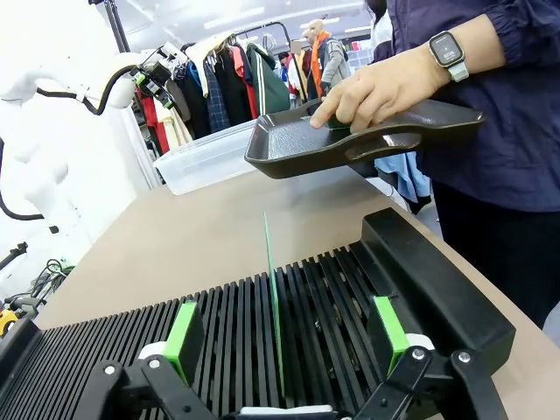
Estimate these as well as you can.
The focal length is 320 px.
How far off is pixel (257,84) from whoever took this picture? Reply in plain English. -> In this image, the depth of pixel (257,84) is roughly 174.0 centimetres.
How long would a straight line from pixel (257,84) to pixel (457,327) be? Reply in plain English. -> A straight line from pixel (257,84) to pixel (457,327) would be 182.0 centimetres long.
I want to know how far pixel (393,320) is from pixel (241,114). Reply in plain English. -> Straight-line distance, pixel (393,320) to pixel (241,114): 187.8 centimetres.
